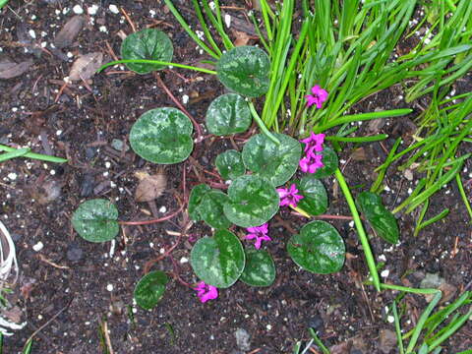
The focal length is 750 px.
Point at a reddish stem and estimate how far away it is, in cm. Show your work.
Pixel: (153, 220)
Edge pixels: (120, 224), (183, 208)
Size in the image = sqrt((183 - 120)^2 + (224 - 208)^2) = 65 px
Physical size ≈ 3.3 cm
Depth = focal length * physical size / size in the image = 750 * 3.3 / 65 = 38.1 cm
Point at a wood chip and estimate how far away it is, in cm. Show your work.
Pixel: (86, 66)
Edge pixels: (69, 78), (102, 54)
Size in the image = sqrt((102 - 69)^2 + (78 - 54)^2) = 41 px
Physical size ≈ 2.1 cm
Depth = focal length * physical size / size in the image = 750 * 2.1 / 41 = 38.4 cm
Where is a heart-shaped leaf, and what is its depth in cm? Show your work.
Pixel: (162, 136)
Edge pixels: (130, 135), (191, 137)
Size in the image = sqrt((191 - 130)^2 + (137 - 135)^2) = 61 px
Physical size ≈ 3.0 cm
Depth = focal length * physical size / size in the image = 750 * 3.0 / 61 = 36.9 cm
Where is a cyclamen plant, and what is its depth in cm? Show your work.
Pixel: (243, 179)
Edge pixels: (122, 46), (323, 273)
Size in the image = sqrt((323 - 122)^2 + (273 - 46)^2) = 303 px
Physical size ≈ 15.1 cm
Depth = focal length * physical size / size in the image = 750 * 15.1 / 303 = 37.4 cm
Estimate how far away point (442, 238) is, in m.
0.40
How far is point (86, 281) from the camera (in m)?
0.38
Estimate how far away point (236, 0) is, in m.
0.41
